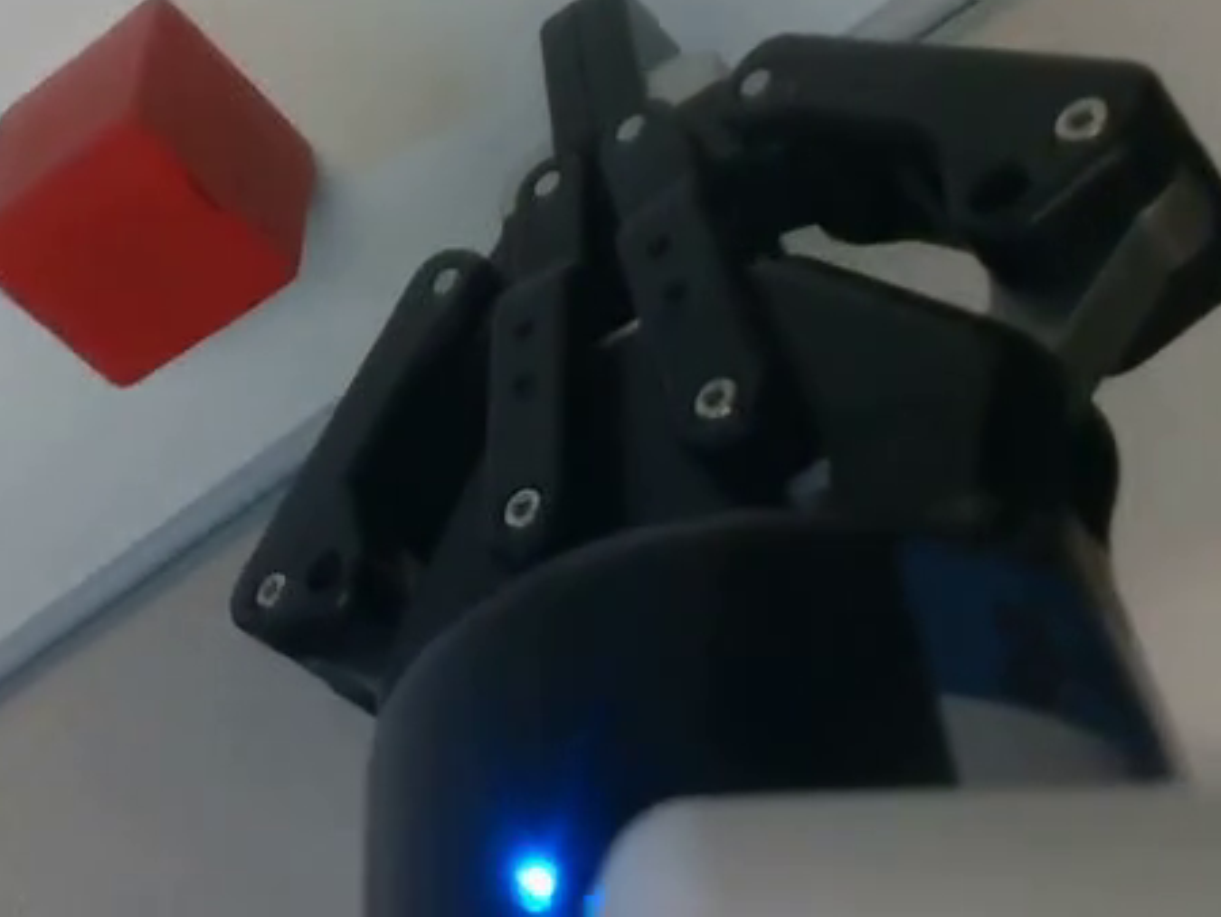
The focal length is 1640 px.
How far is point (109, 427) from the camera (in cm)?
41.5
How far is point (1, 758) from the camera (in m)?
0.503
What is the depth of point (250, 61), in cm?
35.3
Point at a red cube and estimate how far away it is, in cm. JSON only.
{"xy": [131, 188], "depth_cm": 30.9}
